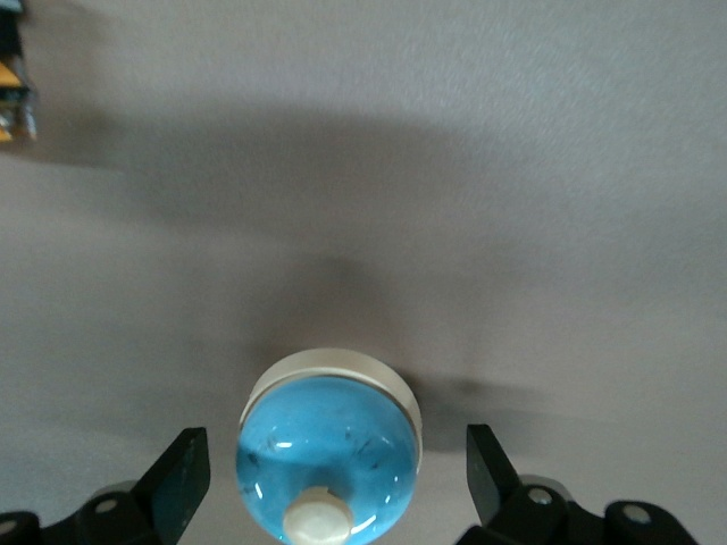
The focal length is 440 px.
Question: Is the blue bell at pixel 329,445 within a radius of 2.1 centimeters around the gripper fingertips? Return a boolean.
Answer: False

